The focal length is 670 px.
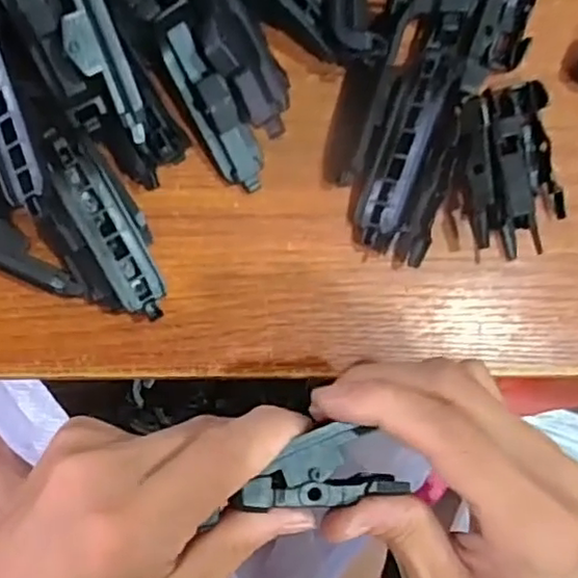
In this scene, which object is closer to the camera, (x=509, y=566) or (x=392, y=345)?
(x=509, y=566)

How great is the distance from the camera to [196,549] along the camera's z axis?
189 mm

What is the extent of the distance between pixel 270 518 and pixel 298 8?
7.39 inches

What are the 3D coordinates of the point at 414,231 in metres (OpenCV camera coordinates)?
(0.046, -0.020, 0.278)

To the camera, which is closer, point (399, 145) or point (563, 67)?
point (399, 145)

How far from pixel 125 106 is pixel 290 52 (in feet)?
0.261

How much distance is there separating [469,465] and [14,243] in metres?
0.177

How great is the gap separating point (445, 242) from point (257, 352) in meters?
0.090

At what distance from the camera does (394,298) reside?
0.950 ft

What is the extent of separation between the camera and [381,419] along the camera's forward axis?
0.648 ft

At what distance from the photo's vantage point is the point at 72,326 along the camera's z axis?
259mm

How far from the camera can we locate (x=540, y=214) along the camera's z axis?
303 millimetres

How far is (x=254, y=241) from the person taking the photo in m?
0.276

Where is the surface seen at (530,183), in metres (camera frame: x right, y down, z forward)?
(0.094, -0.039, 0.298)

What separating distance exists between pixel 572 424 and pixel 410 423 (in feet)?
2.358

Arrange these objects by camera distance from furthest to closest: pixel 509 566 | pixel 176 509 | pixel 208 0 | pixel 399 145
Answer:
pixel 399 145
pixel 208 0
pixel 509 566
pixel 176 509

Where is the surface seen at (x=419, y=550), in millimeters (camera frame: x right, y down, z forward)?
(40, 83, 210)

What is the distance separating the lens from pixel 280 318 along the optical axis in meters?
0.277

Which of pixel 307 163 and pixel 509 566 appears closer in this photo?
pixel 509 566

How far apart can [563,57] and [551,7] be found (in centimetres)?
2.1

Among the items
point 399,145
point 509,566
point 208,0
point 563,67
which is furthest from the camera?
point 563,67

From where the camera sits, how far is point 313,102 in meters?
0.288

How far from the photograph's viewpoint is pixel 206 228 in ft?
0.896
